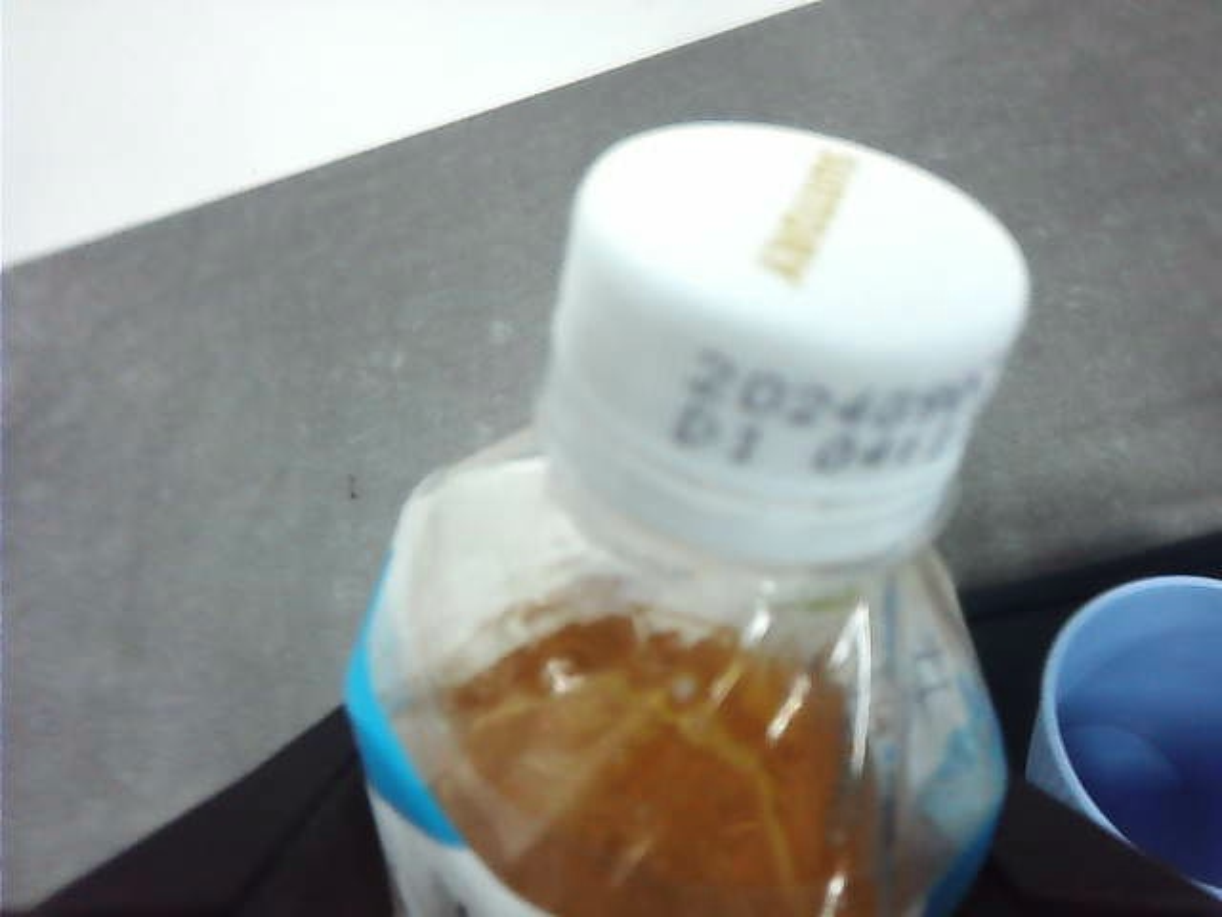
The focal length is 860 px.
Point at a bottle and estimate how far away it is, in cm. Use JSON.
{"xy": [676, 682], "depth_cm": 16.5}
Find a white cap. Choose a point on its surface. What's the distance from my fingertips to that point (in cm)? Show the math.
Where the fingertips would meet: at (632, 668), depth ≈ 12.3 cm
White cap: at (791, 310), depth ≈ 49.0 cm
Forward = object depth - fingertip depth = 49.0 - 12.3 = 36.7 cm
Right of the fingertips ≈ 9.3 cm
Down from the fingertips ≈ -11.4 cm
Straight-line distance = sqrt(forward^2 + right^2 + down^2) = sqrt(36.7^2 + 9.3^2 + (-11.4)^2) = 39.5 cm
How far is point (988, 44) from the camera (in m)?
0.526
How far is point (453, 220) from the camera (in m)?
0.562
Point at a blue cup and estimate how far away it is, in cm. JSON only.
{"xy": [1127, 744], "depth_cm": 31.8}
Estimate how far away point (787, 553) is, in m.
0.355
